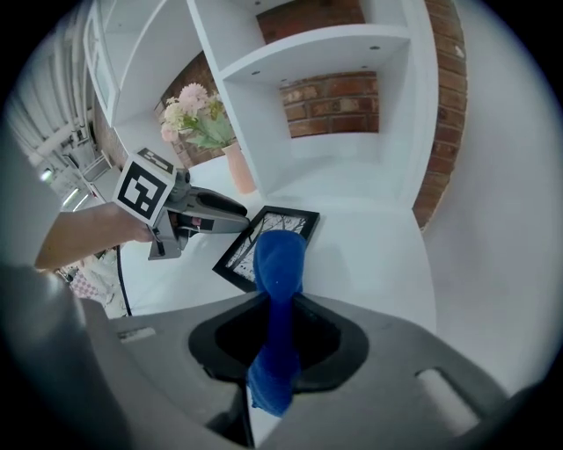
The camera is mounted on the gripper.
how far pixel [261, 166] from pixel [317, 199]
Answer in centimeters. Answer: 13.2
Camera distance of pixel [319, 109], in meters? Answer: 0.348
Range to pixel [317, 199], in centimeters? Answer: 24.7
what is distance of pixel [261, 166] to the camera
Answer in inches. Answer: 10.3
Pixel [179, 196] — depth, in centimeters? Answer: 14.8
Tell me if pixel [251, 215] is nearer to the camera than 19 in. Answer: Yes.
